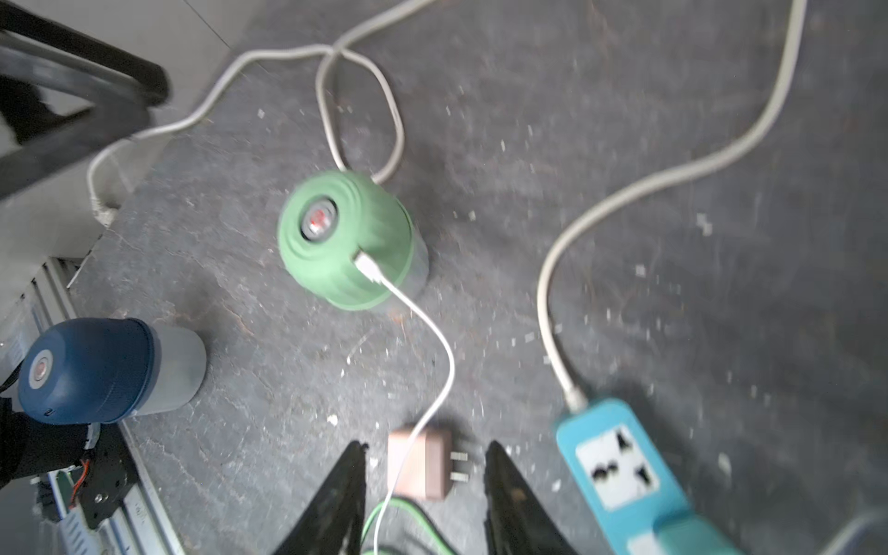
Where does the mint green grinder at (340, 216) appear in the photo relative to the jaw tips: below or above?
The mint green grinder at (340, 216) appears above the jaw tips in the photo.
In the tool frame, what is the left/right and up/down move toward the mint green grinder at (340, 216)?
Aligning the claw with the mint green grinder at (340, 216) in the gripper frame takes 56 mm to the left and 33 mm up.
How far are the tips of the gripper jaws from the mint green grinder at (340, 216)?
142 mm in a straight line.
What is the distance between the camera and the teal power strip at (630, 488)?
Close to 183 mm.
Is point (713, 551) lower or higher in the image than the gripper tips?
In the image, point (713, 551) appears lower than the gripper tips.
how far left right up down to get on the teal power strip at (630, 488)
Correction is 119 mm to the right and 97 mm down.
